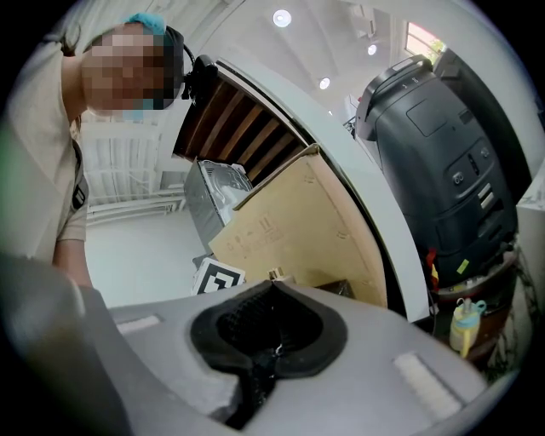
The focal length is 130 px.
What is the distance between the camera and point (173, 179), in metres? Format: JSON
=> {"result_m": 1.889}
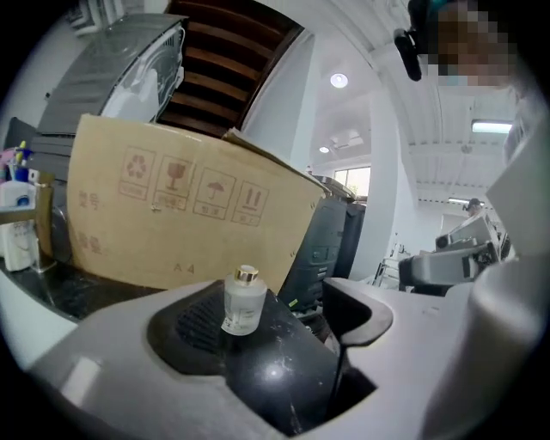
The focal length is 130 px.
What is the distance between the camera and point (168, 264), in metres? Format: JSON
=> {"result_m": 0.180}
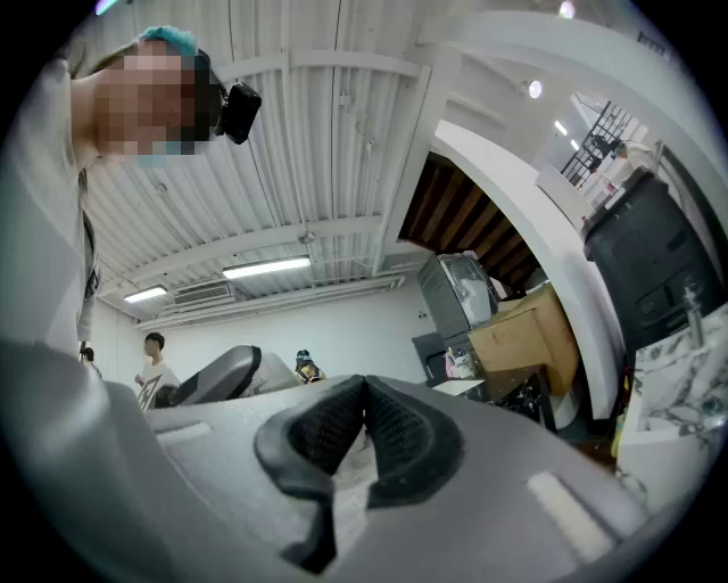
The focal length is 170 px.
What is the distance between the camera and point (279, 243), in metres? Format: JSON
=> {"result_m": 2.059}
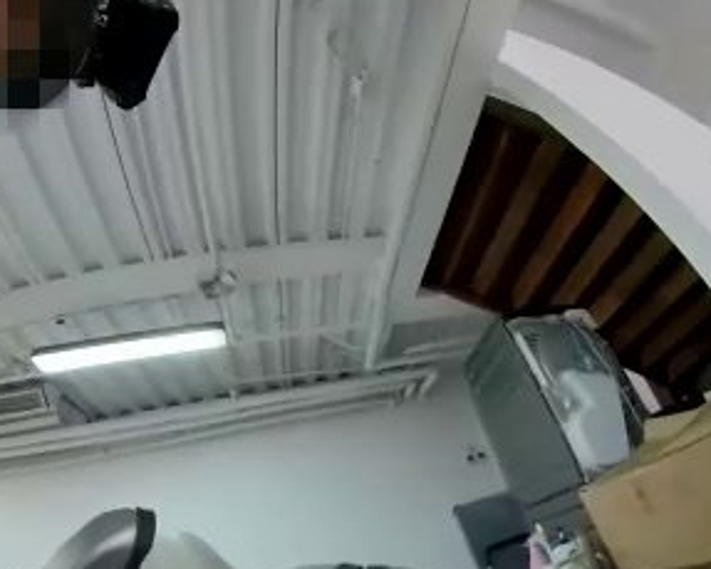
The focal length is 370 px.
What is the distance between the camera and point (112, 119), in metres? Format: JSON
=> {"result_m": 1.532}
